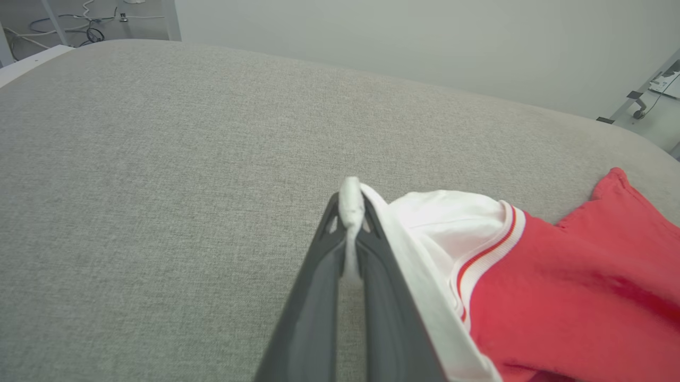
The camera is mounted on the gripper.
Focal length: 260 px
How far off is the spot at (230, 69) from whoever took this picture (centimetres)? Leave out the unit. 31.7
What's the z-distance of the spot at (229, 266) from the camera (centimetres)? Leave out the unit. 15.8
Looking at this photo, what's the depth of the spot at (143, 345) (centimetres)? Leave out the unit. 12.6
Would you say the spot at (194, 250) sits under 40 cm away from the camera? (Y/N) Y
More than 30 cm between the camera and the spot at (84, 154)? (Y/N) N
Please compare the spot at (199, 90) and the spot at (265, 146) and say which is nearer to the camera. spot at (265, 146)
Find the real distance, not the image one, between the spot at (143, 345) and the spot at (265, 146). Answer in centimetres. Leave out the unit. 15.8
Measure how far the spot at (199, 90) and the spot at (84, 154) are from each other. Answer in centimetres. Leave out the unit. 12.0
